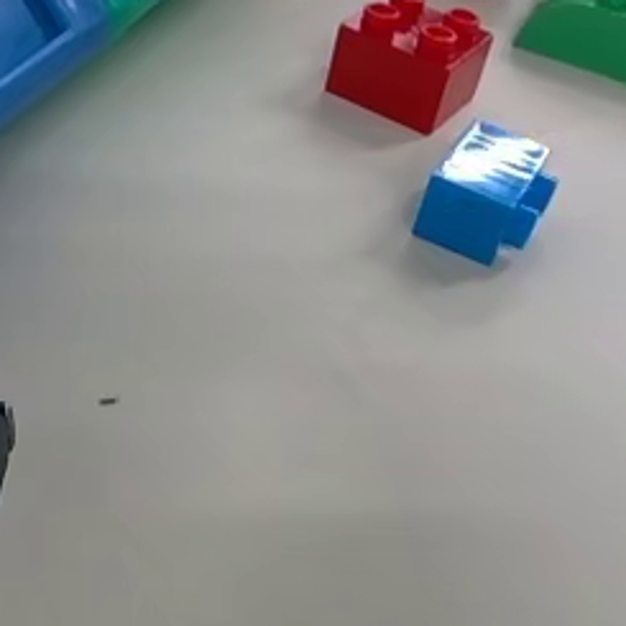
Hey, how wide's the blue block at x=489, y=198? Tell me briefly.
2.4 centimeters or so.
Camera-to-blue block at x=489, y=198 range? Tell me briefly.
It's about 20.6 centimeters away.
